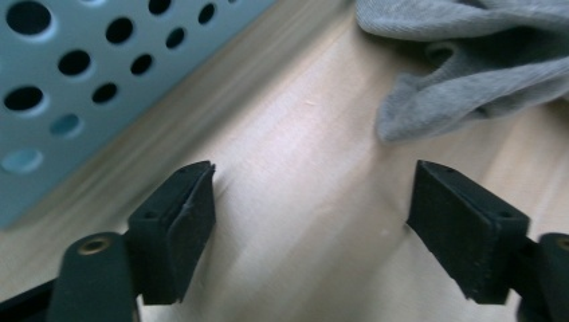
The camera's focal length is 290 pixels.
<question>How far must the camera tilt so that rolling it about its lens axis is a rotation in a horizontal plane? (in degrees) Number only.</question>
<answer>19</answer>
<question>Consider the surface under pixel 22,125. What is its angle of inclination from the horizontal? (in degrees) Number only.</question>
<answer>90</answer>
